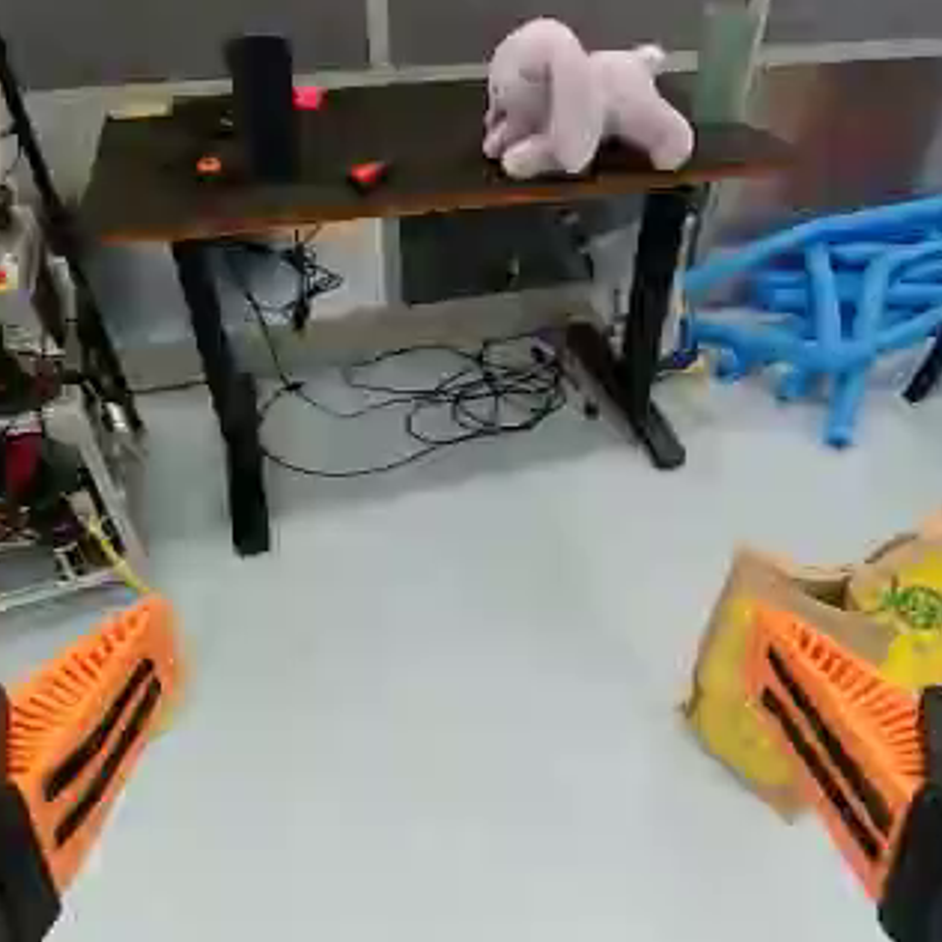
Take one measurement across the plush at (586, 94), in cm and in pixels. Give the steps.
True size ≈ 24.7 cm
Edge pixels: (490, 101), (656, 90)
Size in pixels = √((656 - 490)² + (101 - 90)²) = 166 px
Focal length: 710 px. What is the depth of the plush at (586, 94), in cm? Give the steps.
Distance from the camera = focal length × true size / size in pixels = 710 × 24.7 / 166 = 105.6 cm
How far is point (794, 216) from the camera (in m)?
1.981
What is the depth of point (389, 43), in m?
1.453
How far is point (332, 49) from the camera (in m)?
1.433
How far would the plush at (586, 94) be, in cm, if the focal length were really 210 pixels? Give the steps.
Distance from the camera = focal length × true size / size in pixels = 210 × 24.7 / 166 = 31.2 cm
